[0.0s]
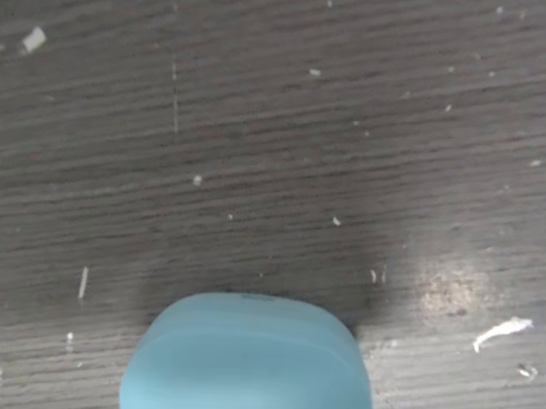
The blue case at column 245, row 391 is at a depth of 0.102 metres.
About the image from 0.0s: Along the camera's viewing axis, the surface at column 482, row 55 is 0.106 metres out.
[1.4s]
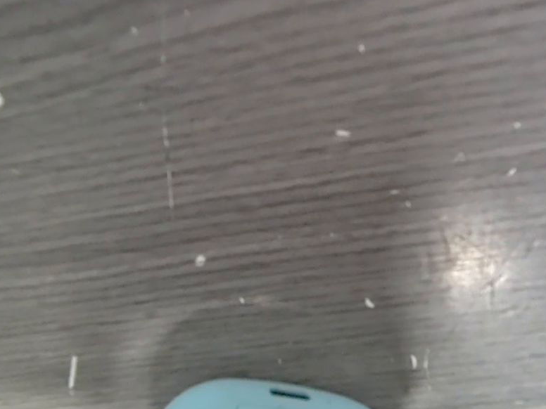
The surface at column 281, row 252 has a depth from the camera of 0.096 metres.
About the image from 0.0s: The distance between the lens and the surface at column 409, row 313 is 0.123 metres.
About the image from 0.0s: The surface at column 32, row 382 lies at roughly 0.136 metres from the camera.
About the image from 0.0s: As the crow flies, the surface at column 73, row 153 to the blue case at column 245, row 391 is 0.067 metres.
